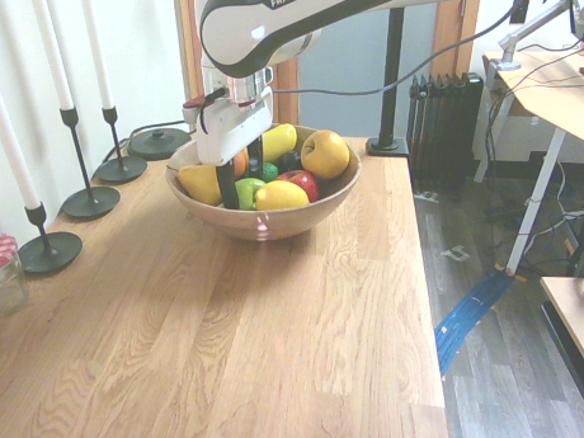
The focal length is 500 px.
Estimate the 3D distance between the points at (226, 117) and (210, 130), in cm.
3.3
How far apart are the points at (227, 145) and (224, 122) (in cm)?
3.4
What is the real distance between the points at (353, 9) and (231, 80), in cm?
23.3
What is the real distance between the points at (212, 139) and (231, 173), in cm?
7.8
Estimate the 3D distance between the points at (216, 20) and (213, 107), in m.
0.145
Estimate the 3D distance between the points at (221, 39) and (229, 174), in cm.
22.6
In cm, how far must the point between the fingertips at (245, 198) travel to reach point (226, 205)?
5.1
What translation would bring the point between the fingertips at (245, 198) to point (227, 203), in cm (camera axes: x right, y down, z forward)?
-2.8, 0.6, -4.4
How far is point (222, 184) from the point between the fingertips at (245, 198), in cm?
7.4
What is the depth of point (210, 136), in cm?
67.0
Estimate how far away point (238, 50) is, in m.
0.556
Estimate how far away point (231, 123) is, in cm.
70.5
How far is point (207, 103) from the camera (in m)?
0.664
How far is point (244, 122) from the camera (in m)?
0.736
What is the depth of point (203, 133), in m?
0.674
